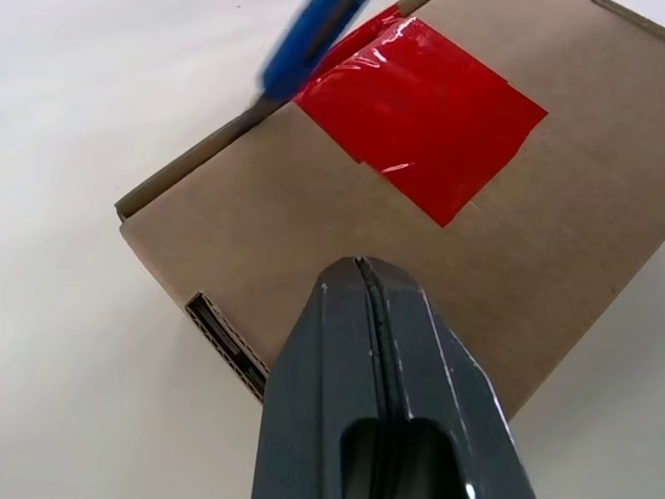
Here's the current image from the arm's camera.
Could you figure out which of the spot at pixel (376,495) and the spot at pixel (649,62) is farther away?
Answer:
the spot at pixel (649,62)
Where along the depth axis is the spot at pixel (424,38), counting from the camera?
Answer:
139 mm
The spot at pixel (574,143) vs the spot at pixel (387,272): is the first one nearer the camera? Write 1 for yes and 0 for no.
Answer:
0
Is the spot at pixel (451,19) nearer than 60 mm to the camera or not? Write 1 for yes and 0 for no.
Answer:
0
Quick check: how far is the spot at pixel (451,19) from the spot at pixel (387,272)?
Answer:
94 mm
How far away from the viewer does the spot at pixel (445,111) sit?
Answer:
127 mm
